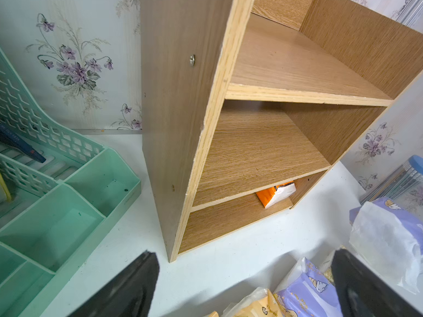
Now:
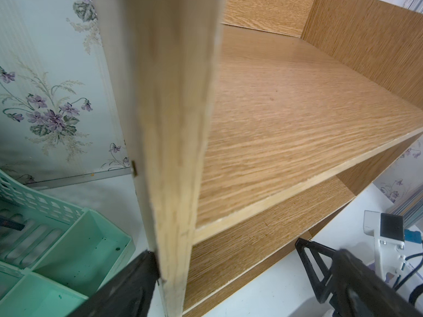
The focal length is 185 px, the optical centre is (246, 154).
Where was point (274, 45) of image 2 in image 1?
[277, 30]
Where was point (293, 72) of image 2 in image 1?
[289, 47]
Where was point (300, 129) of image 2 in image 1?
[289, 73]
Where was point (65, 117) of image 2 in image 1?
[89, 72]
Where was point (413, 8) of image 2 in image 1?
[398, 23]
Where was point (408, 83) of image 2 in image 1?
[376, 71]
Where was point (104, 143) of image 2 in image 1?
[118, 102]
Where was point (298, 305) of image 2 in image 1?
[277, 255]
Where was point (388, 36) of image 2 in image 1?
[365, 33]
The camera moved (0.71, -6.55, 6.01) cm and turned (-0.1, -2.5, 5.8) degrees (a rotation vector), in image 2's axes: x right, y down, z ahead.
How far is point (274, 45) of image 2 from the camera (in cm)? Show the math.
Match in image 1: (277, 30)
Lens distortion: small, but non-square pixels can throw off triangulation
Depth ≈ 26.0 cm
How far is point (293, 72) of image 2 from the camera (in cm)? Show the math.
Match in image 1: (289, 47)
Lens distortion: small, but non-square pixels can throw off triangulation
Depth ≈ 19.9 cm
